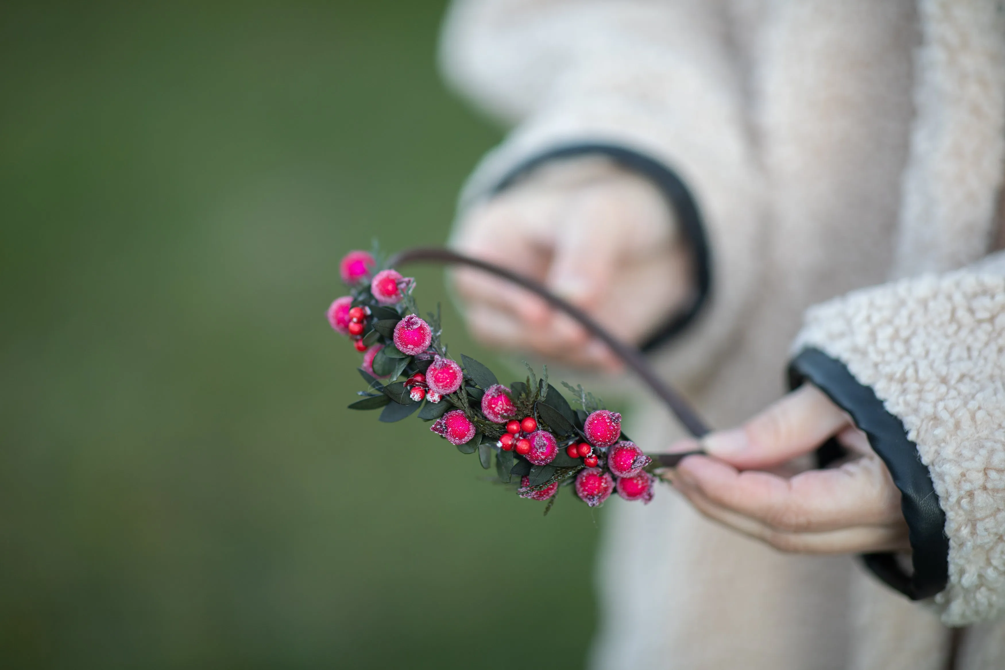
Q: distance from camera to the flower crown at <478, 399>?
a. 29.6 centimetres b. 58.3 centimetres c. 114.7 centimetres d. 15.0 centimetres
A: a.
